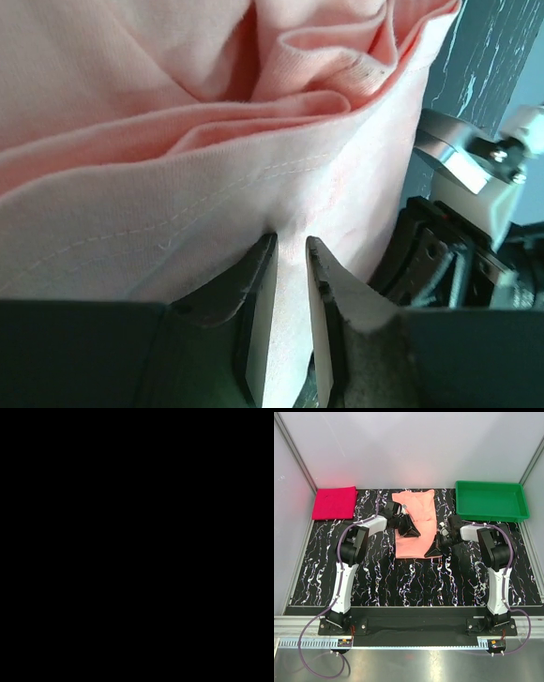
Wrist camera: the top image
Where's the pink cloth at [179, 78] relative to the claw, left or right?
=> Left.
